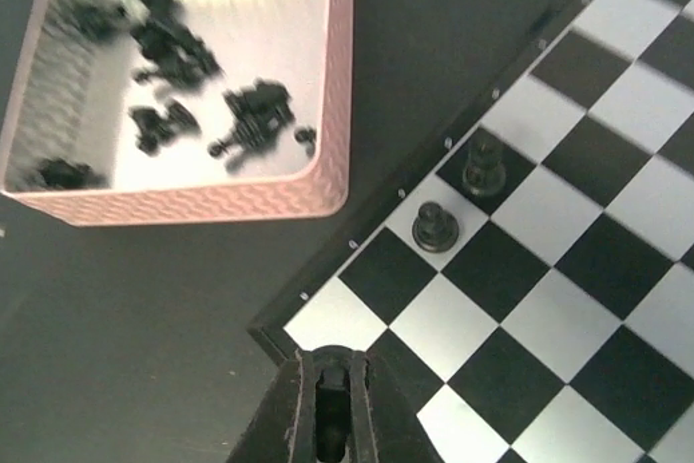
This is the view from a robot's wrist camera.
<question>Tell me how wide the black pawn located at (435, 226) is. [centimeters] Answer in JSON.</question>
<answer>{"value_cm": 1.9}</answer>
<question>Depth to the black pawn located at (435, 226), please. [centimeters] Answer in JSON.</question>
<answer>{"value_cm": 21.3}</answer>
